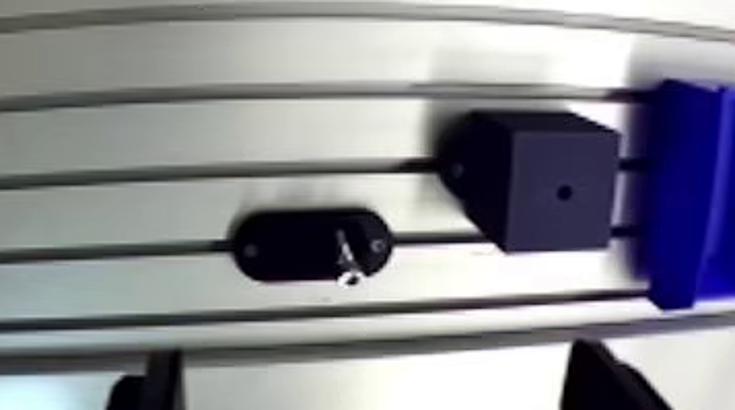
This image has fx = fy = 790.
Q1. Tell me how far it is between the slotted aluminium table at x=194, y=3 and the point at x=344, y=254.
A1. 17.8 centimeters

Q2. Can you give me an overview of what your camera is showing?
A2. I can see a pale metallic surface crossed by long dark grooves. On it are a black rounded plate with a small shiny metal piece, a dark block with a hole in it, and a bright blue object at the right edge. Two dark gripper fingers show along the bottom.

Q3. What's the distance to the dark blue block at x=536, y=180 from the camera position?
A3. 46.0 centimeters

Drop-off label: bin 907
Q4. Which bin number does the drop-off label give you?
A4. The label says bin 907.

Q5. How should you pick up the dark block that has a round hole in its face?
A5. Grip it firmly by opposite sides.

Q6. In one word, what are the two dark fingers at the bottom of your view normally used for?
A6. Gripping

